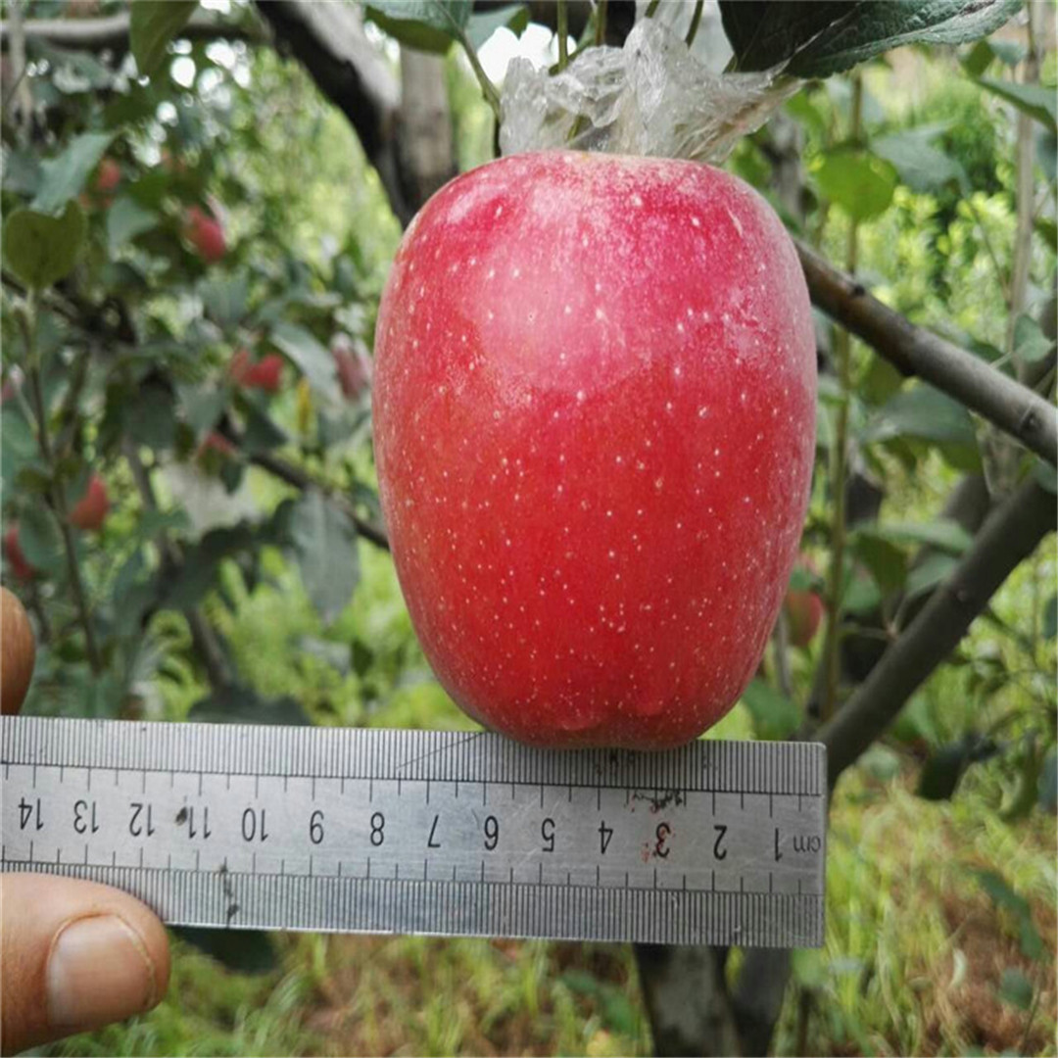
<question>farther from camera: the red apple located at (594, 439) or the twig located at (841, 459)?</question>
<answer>the twig</answer>
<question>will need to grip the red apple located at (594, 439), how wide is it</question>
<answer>7.9 centimeters</answer>
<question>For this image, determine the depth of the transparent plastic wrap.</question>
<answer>32.2 centimeters</answer>
